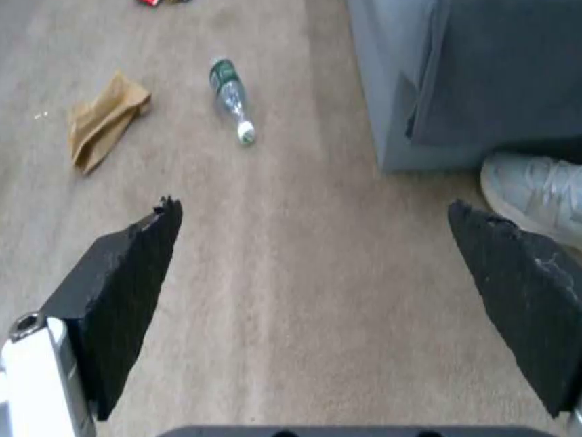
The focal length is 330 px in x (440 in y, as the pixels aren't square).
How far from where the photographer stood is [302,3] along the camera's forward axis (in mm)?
895

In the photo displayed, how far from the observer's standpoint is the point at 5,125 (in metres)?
0.733

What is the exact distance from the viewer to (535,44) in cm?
37.3

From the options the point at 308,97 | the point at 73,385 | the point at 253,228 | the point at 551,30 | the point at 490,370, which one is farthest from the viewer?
the point at 308,97

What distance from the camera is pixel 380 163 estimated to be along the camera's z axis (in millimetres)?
605

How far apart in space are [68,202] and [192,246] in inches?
10.59

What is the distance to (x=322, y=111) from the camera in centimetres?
69.1

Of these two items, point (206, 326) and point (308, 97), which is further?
point (308, 97)

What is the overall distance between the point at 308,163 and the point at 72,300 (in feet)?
1.865

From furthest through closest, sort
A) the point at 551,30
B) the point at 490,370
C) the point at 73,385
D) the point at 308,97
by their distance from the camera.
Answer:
the point at 308,97
the point at 490,370
the point at 551,30
the point at 73,385

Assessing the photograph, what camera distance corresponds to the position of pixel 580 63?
0.391 metres

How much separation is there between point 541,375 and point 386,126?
0.485m

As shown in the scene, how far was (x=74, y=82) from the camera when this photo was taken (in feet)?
2.590

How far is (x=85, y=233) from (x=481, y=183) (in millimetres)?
690

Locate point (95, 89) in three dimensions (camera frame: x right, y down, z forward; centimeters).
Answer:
(-46.4, -23.1, 77.4)

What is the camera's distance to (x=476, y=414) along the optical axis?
0.421m

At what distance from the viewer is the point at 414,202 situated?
1.881 feet

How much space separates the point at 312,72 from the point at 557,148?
1.550 feet

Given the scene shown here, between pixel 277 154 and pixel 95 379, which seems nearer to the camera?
pixel 95 379

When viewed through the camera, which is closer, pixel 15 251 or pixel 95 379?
pixel 95 379

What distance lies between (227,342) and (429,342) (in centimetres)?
28.8

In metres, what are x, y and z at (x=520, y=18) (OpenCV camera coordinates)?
(0.251, -0.164, 0.356)

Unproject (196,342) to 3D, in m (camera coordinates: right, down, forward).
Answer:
(-0.138, 0.136, 0.483)
